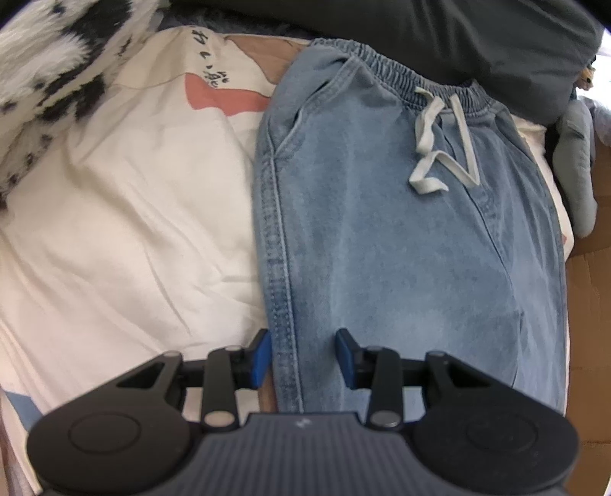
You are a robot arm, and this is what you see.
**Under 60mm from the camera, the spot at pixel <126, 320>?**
No

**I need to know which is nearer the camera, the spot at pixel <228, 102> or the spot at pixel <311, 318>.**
The spot at pixel <311, 318>

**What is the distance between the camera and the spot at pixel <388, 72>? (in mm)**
~232mm

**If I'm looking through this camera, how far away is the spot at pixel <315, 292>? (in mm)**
~166mm

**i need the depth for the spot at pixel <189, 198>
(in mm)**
~156mm

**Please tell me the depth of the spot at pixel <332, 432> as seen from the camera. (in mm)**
~55mm

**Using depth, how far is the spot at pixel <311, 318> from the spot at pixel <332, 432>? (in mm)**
~105mm

